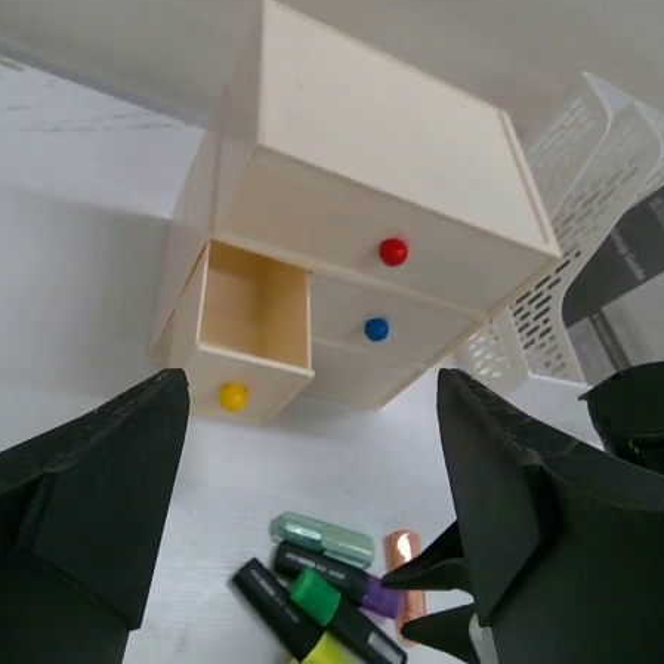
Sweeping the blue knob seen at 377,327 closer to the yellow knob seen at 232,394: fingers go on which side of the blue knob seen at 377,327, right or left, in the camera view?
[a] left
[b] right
[b]
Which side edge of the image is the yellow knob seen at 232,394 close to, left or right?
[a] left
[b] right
[a]
